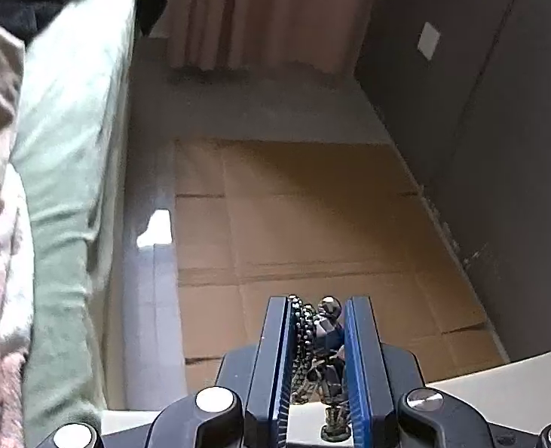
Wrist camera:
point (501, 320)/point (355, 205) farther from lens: point (355, 205)
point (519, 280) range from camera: 0.906 metres
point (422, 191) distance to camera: 1.288 metres
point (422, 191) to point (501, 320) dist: 0.466 metres
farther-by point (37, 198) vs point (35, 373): 0.131 metres
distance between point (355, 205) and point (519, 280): 0.479 metres
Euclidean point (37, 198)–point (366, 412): 0.490 metres
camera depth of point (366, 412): 0.079 metres
